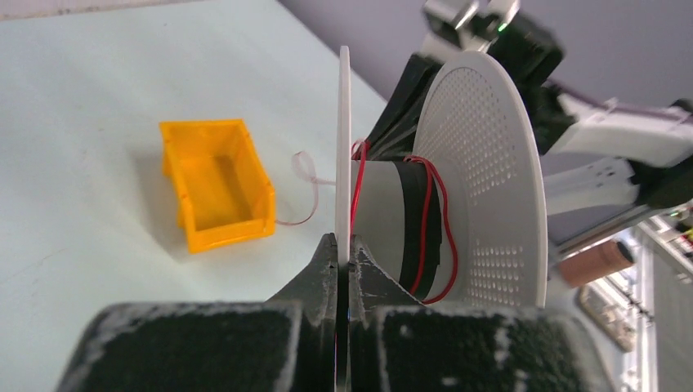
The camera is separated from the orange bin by 55.9 cm.
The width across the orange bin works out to 11.9 cm.
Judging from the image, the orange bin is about 18.1 cm long.
